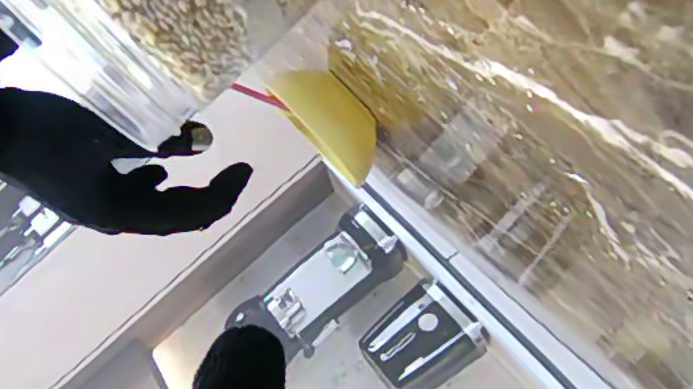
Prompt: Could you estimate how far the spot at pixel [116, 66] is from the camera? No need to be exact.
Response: The depth is 0.14 m.

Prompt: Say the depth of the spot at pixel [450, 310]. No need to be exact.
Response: Estimated at 0.74 m.

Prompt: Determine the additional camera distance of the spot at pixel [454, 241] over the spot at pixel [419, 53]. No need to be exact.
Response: It's 0.28 m deeper.

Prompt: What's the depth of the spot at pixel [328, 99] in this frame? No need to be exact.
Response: Approximately 0.46 m.

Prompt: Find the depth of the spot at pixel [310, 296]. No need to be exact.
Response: 0.81 m, roughly.

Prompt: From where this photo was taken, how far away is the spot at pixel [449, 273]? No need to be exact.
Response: Close to 0.75 m.

